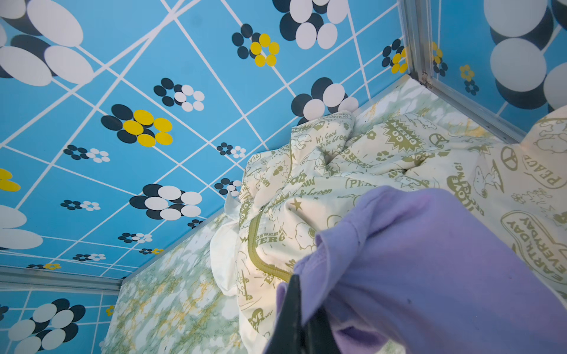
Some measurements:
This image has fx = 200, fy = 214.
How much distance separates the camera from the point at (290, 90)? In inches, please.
17.4 inches
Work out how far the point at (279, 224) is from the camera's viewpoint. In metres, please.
0.288 metres
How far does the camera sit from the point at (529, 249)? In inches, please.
8.2 inches
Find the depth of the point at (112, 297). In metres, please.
0.735 metres
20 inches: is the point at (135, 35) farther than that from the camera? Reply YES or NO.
NO
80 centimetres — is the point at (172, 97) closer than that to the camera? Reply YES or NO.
YES
